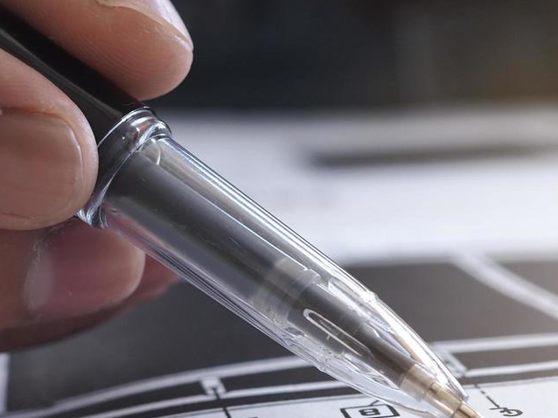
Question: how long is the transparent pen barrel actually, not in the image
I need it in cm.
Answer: ~3.8 cm

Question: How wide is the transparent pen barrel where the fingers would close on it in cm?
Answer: ~0.9 cm

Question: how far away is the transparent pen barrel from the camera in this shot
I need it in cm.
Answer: ~12.8 cm

